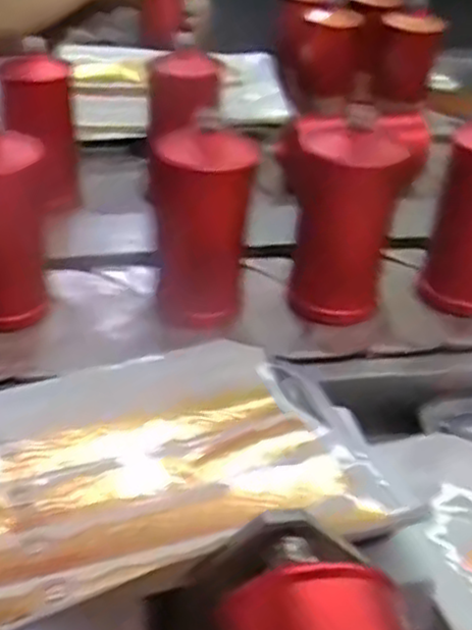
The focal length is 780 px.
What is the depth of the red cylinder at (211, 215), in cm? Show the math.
Edges: (201, 125), (201, 329)
Real span ~ 18.1 cm
Span in the image = 329 - 125 = 204 px
Depth = focal length * real span / span in the image = 780 * 18.1 / 204 = 69.2 cm
